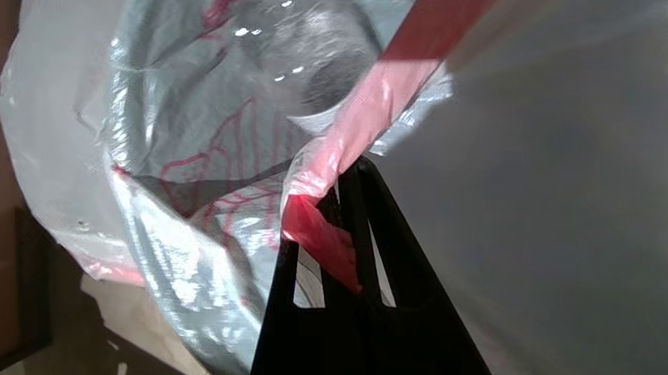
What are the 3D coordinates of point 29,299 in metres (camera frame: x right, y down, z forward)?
(-0.473, 0.174, 0.686)

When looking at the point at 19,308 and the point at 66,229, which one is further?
the point at 19,308

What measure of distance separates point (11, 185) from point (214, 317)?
0.589 metres

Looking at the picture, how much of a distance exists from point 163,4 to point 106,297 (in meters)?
0.591

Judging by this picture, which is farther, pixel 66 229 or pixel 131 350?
pixel 131 350

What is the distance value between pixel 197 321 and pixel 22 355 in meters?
0.673

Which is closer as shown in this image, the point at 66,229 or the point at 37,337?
the point at 66,229

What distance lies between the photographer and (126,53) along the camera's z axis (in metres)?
0.196

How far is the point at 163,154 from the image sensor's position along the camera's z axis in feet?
0.706

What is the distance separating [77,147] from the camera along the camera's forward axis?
13.04 inches

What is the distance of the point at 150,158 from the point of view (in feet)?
0.696

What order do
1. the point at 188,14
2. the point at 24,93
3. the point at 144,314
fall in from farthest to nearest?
1. the point at 144,314
2. the point at 24,93
3. the point at 188,14

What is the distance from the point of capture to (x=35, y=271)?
2.269ft

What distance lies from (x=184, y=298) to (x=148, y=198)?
4.9 centimetres

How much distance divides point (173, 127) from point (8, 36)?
0.520 meters

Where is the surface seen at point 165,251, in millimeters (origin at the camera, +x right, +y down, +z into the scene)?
(-77, 29, 205)

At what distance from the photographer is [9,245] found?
64.0 centimetres

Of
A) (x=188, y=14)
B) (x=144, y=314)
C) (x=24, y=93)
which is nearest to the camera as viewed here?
(x=188, y=14)

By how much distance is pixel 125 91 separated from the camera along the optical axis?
7.91 inches

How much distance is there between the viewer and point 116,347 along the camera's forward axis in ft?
2.168

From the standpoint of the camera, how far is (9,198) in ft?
2.041

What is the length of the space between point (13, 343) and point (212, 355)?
2.218 ft

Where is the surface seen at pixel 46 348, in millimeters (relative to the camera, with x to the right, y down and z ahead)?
(-471, 265, 727)
